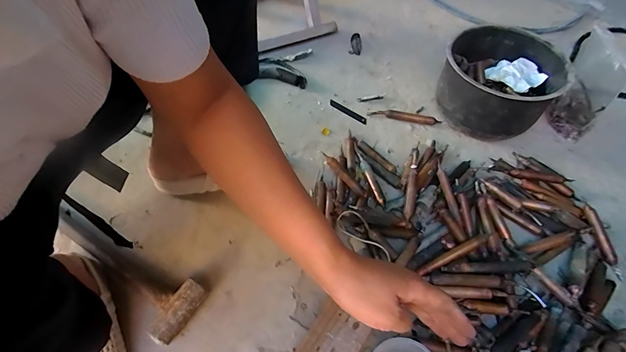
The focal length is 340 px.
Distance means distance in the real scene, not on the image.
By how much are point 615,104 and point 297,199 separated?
0.875 m

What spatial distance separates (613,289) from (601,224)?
0.108 metres

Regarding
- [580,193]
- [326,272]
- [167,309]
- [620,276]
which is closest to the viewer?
[326,272]

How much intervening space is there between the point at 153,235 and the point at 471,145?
0.651 m

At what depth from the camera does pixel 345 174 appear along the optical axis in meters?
0.636

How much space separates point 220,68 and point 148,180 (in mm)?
417

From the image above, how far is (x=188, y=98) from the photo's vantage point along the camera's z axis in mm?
299

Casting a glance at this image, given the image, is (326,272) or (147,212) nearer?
(326,272)

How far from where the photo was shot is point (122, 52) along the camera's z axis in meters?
0.244

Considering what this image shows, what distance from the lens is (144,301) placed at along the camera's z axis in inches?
20.07

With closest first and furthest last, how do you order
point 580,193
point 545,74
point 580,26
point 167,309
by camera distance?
1. point 167,309
2. point 580,193
3. point 545,74
4. point 580,26

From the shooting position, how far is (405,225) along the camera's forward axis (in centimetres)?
60.5

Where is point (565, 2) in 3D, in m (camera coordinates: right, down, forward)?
(0.752, -0.518, 1.003)

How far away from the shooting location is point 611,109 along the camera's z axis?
766 mm

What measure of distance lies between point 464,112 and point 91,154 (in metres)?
0.639

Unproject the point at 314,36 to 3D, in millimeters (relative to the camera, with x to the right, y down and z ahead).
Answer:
(4, -363, 874)

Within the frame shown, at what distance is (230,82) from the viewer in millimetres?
331

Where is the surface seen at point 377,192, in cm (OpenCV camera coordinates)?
(11.9, 3.0, 62.6)

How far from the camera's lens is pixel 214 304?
0.533m

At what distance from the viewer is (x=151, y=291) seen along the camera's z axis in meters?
0.512

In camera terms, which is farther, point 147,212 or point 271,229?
point 147,212

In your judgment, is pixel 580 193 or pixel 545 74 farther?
pixel 545 74

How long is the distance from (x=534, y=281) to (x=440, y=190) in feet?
0.684
